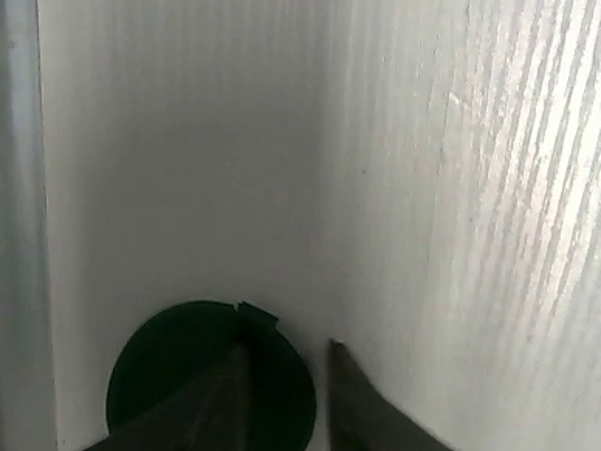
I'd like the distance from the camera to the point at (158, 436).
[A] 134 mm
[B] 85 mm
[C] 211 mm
B

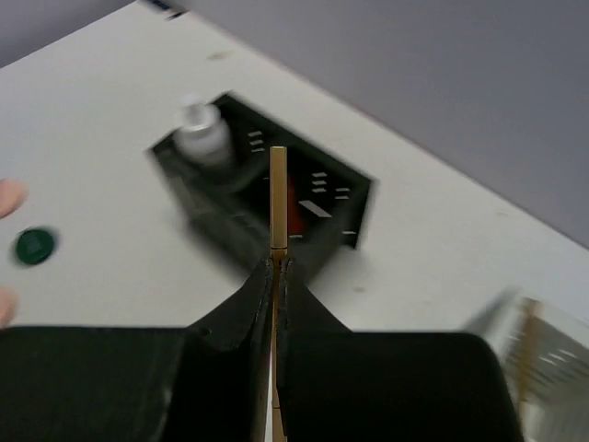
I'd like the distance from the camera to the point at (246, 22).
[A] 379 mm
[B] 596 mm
B

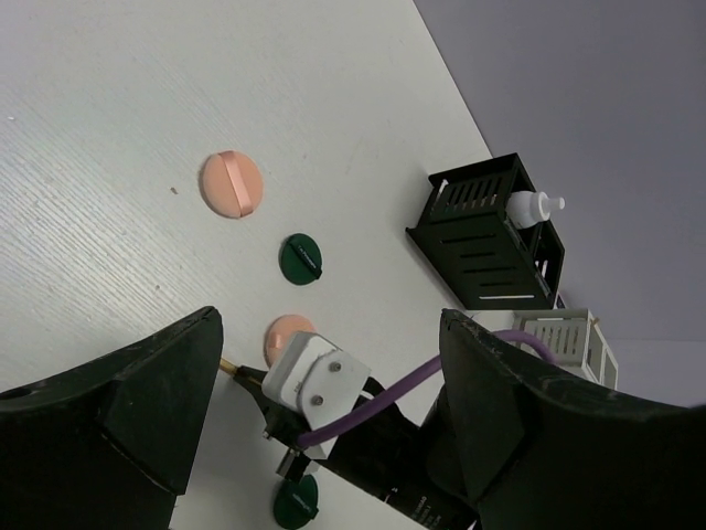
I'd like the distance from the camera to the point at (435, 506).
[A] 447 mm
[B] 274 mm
B

